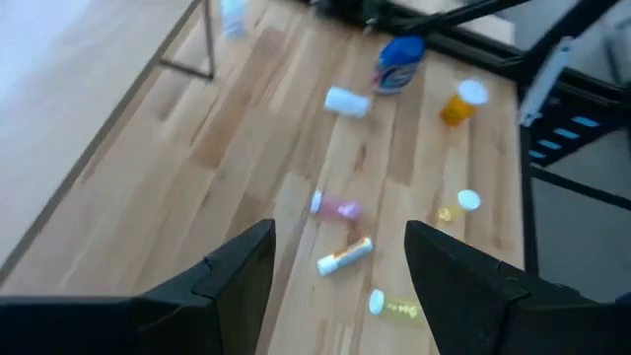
How far from the white cap at pixel (471, 90) is the pink bottle at pixel (329, 207) (cm)? 28.6 cm
Actual length of the larger blue bottle at pixel (404, 50), please. Use cm. 9.1 cm
Before I do anything, I need to know how wide the larger blue bottle at pixel (404, 50) is. Use cm. 6.1 cm
